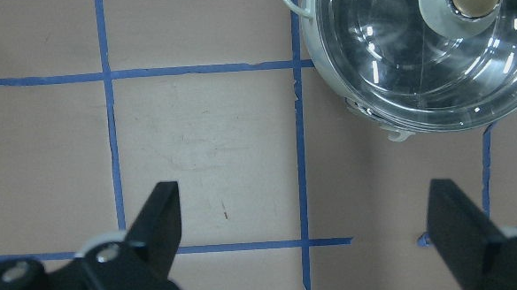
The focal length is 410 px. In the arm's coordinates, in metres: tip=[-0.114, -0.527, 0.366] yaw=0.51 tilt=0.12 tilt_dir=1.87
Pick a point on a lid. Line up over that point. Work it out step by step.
Lid: pixel (432, 3)
Going straight down, the gripper lands at: (282, 96)
Offset right in the image ≈ 0.121 m
Offset up in the image ≈ 0.092 m
Image right, in the arm's axes = (cos(yaw), sin(yaw)) = (cos(0.51), sin(0.51)) = (0.873, 0.488)
Image up, in the arm's axes = (-sin(yaw), cos(yaw)) = (-0.488, 0.873)
Move = offset right × image right + offset up × image up = 0.121 × (0.873, 0.488) + 0.092 × (-0.488, 0.873) = (0.061, 0.139) m
Target = tip + move = (-0.114, -0.527) + (0.061, 0.139) = (-0.053, -0.388) m
Length of the move = √(0.061² + 0.139²) = 0.152 m
Lined up before moving (within 0.02 m)? 0.152 ≥ 0.02, so no
